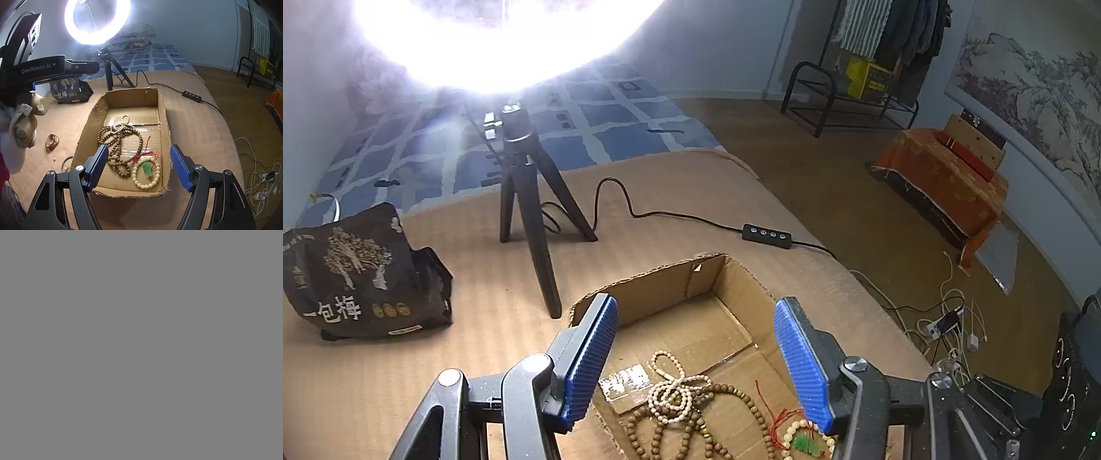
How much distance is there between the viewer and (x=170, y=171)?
135 millimetres

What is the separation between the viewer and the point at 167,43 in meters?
1.22

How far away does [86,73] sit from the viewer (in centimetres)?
12.5

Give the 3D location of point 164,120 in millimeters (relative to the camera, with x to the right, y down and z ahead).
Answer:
(52, 6, 216)

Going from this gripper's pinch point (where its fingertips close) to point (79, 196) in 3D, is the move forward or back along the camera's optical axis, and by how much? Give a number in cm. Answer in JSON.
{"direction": "back", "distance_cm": 8.5}

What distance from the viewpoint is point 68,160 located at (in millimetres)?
232

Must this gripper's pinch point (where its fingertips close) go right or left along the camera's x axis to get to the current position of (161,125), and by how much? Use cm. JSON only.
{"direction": "right", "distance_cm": 5.1}

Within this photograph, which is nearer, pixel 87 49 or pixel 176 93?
pixel 176 93

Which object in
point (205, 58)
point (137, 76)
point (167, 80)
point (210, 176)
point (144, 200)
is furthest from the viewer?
point (205, 58)

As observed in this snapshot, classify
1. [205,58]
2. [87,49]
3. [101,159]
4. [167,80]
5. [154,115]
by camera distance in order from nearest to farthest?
[101,159] < [154,115] < [167,80] < [87,49] < [205,58]

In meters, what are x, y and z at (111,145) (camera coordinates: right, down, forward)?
(-0.067, 0.067, 0.249)

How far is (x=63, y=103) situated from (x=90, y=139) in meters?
0.37

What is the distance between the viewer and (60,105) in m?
0.44

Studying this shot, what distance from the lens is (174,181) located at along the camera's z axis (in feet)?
0.58

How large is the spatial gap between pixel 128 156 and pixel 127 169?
3.2 cm

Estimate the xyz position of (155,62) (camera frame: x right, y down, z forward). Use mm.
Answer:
(114, -384, 677)

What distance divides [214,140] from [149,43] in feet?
3.39

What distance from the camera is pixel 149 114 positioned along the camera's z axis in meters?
0.30

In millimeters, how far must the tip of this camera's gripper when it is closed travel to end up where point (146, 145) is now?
112

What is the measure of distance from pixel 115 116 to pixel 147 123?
9.6cm

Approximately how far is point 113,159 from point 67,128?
226mm

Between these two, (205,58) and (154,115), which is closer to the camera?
(154,115)

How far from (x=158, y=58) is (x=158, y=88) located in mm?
456

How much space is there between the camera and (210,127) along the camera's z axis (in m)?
0.25

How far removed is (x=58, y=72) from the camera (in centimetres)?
7.9

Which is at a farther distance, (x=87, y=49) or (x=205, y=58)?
(x=205, y=58)

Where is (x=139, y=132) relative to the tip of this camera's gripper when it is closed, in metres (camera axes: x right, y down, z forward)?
(-0.002, 0.000, 0.131)
